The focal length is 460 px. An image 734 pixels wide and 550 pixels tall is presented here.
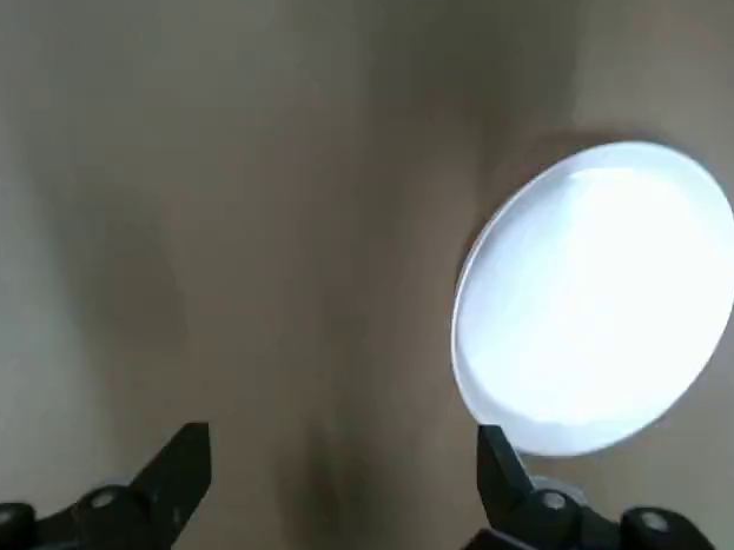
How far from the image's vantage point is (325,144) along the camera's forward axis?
21.5 cm

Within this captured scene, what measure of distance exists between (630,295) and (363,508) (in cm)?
21.3

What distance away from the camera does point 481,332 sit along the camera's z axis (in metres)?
0.263

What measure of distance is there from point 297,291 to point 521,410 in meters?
0.163

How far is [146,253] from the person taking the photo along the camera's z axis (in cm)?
20.9

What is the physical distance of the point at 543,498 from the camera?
0.310 feet

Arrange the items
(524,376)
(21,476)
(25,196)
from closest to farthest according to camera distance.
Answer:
1. (25,196)
2. (21,476)
3. (524,376)

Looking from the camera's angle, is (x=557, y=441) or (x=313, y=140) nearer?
(x=313, y=140)

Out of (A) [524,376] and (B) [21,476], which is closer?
(B) [21,476]

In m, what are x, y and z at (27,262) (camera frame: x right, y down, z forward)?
(-0.148, -0.006, 0.199)

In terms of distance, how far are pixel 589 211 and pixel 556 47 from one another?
88mm

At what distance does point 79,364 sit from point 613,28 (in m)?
0.312

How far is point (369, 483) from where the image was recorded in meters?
0.277

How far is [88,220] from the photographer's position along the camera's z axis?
0.655 feet

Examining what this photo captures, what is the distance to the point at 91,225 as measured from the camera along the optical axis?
0.658ft

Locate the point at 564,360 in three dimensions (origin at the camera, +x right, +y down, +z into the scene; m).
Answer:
(0.124, 0.054, 0.284)

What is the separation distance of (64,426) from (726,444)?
450 millimetres

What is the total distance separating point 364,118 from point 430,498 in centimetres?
23.5

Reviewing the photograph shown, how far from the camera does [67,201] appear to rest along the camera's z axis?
19.6cm

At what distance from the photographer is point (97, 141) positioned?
192mm

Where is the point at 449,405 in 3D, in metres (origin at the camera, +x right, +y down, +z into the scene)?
(0.050, 0.079, 0.274)

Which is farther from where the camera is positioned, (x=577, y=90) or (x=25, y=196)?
(x=577, y=90)

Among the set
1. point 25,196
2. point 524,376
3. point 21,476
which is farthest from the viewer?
point 524,376
